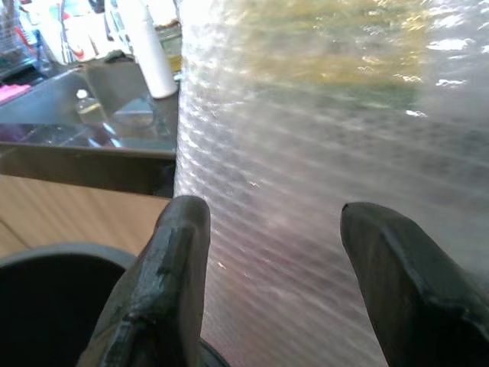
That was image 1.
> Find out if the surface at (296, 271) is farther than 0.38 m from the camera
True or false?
False
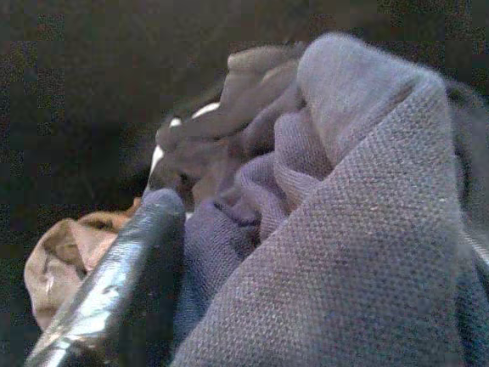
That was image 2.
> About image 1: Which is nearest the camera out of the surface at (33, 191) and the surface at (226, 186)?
The surface at (226, 186)
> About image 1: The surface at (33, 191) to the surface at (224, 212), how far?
0.971 m
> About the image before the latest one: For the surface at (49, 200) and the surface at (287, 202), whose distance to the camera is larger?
The surface at (49, 200)
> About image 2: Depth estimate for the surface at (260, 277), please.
0.062 m
